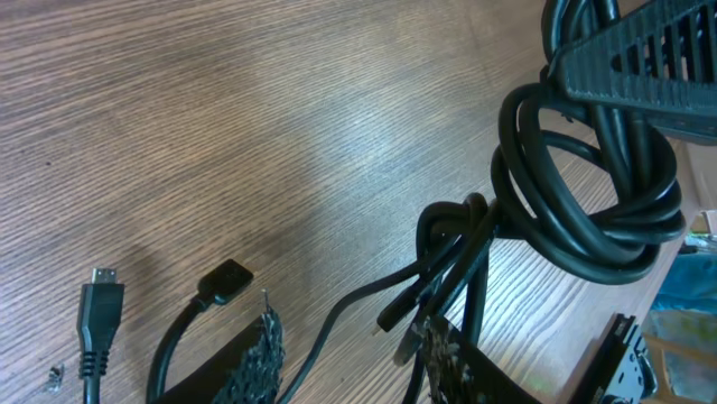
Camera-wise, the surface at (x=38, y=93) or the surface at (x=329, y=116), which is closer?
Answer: surface at (x=38, y=93)
